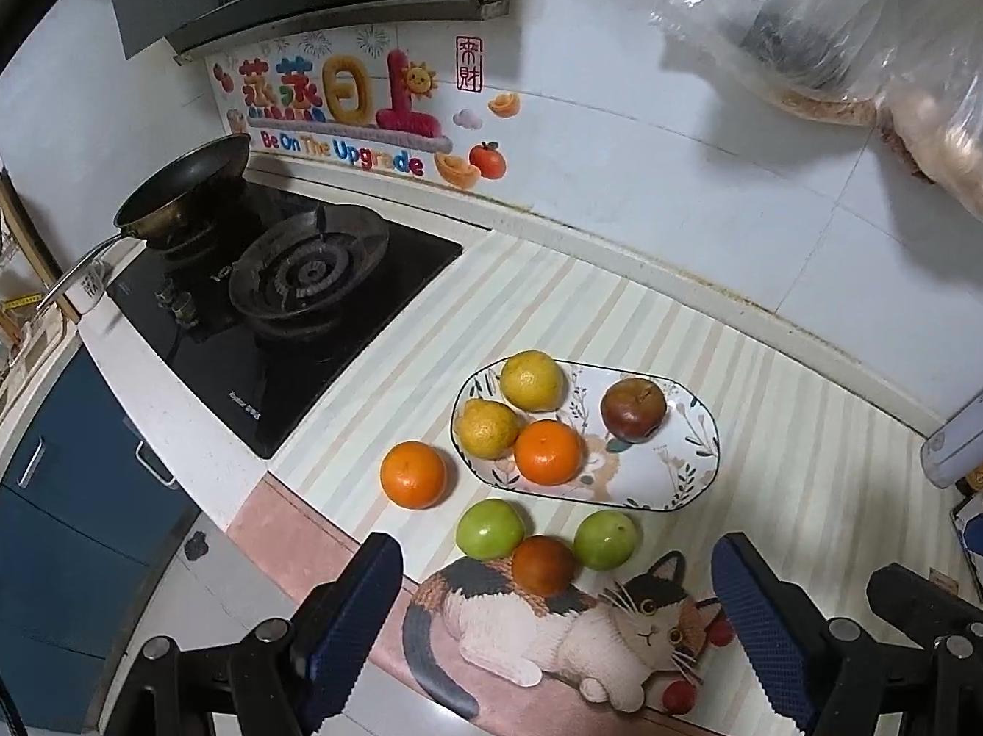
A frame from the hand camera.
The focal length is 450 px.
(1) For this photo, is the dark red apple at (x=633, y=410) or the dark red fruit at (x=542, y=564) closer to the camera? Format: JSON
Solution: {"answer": "dark red fruit"}
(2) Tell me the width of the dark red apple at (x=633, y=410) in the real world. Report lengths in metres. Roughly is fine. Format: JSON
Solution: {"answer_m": 0.06}
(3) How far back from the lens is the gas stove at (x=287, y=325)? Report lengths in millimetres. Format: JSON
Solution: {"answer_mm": 521}
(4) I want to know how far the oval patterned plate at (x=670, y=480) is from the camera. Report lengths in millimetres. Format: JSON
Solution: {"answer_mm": 454}
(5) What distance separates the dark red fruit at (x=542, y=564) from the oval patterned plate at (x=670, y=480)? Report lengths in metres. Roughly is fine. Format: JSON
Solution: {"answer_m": 0.17}
